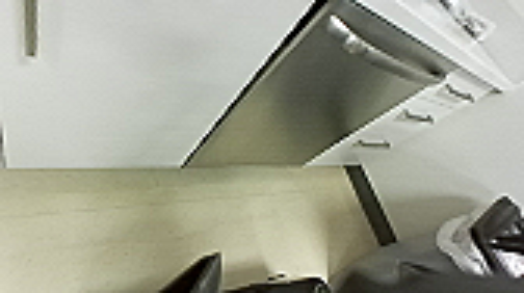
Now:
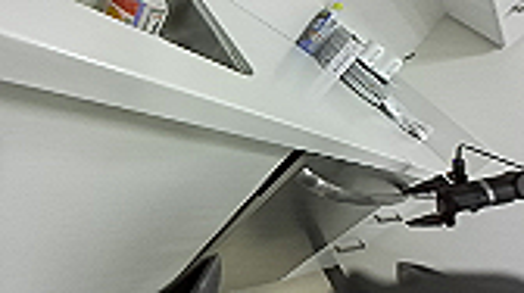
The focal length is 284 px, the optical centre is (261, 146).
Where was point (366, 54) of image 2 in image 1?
out of view
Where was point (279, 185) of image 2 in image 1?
[306, 36]
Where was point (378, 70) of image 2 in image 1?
out of view
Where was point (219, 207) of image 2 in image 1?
[249, 55]
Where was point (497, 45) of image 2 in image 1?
out of view
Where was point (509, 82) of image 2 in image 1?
out of view
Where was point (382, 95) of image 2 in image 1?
out of view
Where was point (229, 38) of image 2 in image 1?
out of view
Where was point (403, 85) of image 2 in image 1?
out of view
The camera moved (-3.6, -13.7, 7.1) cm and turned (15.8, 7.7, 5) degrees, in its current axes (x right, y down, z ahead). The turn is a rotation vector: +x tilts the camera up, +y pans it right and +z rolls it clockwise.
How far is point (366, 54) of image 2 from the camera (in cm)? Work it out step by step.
In image 1: out of view, so can't triangulate
Depth ≈ 115.4 cm
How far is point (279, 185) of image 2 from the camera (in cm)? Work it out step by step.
In image 1: (306, 36)
Lens distortion: small
With the camera's turn undone = (306, 36) rotated by (-15.8, -7.7, -5) degrees = (260, 118)
Parallax in y = 118 - 185 = -67 px
Pixels from centre = 118 - 146 = -28 px
Depth = (focal length · move down - pixels from centre · move ahead) / parallax = (284 · (-13.7) - (-28) · 7.1) / (-67) = (-3890.8 - (-198.8)) / (-67) = -3692 / (-67) = 55.1 cm
